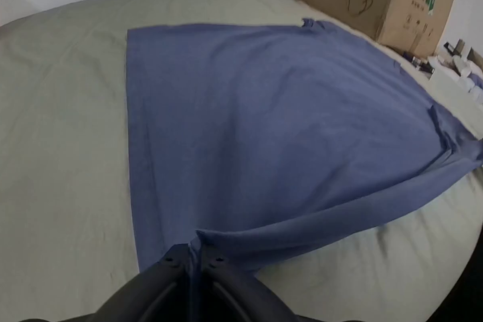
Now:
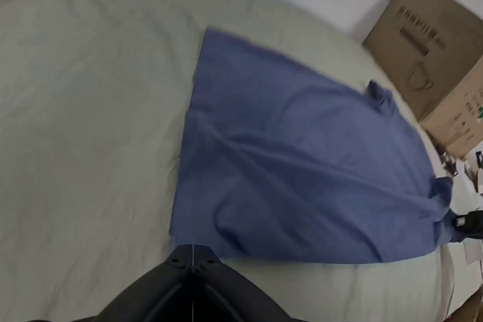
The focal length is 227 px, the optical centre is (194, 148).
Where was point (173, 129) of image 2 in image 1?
[119, 140]
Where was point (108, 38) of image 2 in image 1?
[41, 87]
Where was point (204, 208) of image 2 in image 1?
[172, 202]
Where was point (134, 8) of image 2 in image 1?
[59, 51]
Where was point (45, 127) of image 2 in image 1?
[5, 187]
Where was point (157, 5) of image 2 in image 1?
[80, 40]
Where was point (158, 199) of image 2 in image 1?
[124, 211]
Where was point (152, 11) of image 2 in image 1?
[76, 47]
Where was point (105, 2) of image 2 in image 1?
[32, 57]
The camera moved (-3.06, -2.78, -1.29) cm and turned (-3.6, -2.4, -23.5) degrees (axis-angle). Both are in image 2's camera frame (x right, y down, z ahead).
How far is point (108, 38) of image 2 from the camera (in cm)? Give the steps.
Match in image 1: (41, 87)
Lens distortion: too large to triangulate
Depth ≈ 29.2 cm
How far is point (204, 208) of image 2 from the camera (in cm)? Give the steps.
Match in image 1: (172, 202)
Lens distortion: small
Corrected for the turn = (172, 202) rotated by (3.6, 2.4, 23.5) degrees = (165, 176)
Shift in x = 165 − 204 = -39 px
Pixels from centre = 165 − 194 = -29 px
Depth = (focal length × move right − pixels from centre × move ahead) / shift = (227 × (-3.06) − (-29) × (-1.29)) / (-39) = (-694.62 − 37.41) / (-39) = -732.03 / (-39) = 18.8 cm
